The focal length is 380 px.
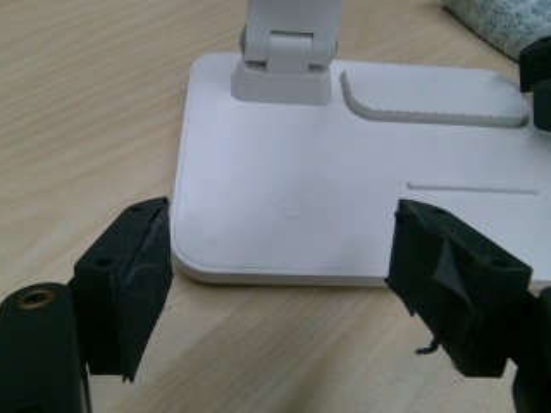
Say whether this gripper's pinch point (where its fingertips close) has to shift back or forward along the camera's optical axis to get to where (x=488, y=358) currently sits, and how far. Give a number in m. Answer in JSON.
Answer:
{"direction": "back", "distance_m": 0.042}

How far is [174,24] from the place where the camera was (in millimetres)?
234

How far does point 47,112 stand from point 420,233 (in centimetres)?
17.5

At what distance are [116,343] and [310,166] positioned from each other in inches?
4.17

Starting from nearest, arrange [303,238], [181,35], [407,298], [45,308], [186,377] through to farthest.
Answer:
[45,308] → [407,298] → [186,377] → [303,238] → [181,35]

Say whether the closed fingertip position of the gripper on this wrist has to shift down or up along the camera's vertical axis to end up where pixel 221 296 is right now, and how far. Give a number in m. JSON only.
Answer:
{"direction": "down", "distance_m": 0.024}

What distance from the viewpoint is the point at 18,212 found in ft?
0.454

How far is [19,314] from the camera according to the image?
2.29 inches

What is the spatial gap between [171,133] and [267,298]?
92mm

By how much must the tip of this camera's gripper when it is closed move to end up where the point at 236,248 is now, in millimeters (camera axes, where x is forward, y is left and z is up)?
(14, 16, -7)

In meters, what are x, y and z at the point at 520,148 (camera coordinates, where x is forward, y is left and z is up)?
(0.173, -0.109, 0.026)

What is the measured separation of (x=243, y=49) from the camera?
0.535ft

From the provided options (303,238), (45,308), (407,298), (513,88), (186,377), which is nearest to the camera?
(45,308)

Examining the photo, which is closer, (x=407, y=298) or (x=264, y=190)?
(x=407, y=298)

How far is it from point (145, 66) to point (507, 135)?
0.611 feet

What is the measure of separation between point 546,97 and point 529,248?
73mm

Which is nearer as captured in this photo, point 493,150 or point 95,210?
point 95,210

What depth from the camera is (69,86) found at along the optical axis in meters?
0.187

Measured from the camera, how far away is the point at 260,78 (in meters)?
0.168

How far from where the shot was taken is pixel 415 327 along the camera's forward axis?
13.2cm

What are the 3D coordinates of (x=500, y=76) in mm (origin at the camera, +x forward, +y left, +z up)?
(201, -116, 68)

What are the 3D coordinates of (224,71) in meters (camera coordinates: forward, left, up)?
(0.184, 0.025, 0.067)

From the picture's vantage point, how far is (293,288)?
13.5cm

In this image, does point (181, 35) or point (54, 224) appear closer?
point (54, 224)

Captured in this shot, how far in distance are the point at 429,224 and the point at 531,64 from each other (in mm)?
155

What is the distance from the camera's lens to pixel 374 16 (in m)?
0.270

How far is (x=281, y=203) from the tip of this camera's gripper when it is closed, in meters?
0.028
